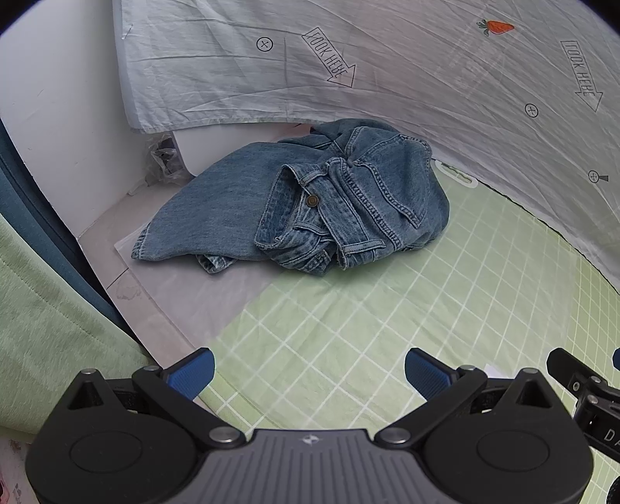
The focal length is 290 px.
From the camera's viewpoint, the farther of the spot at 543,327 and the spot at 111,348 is the spot at 543,327.
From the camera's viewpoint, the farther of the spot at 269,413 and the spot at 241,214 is the spot at 241,214.
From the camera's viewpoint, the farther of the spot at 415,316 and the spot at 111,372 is the spot at 415,316.
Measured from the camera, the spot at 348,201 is 37 centimetres away.
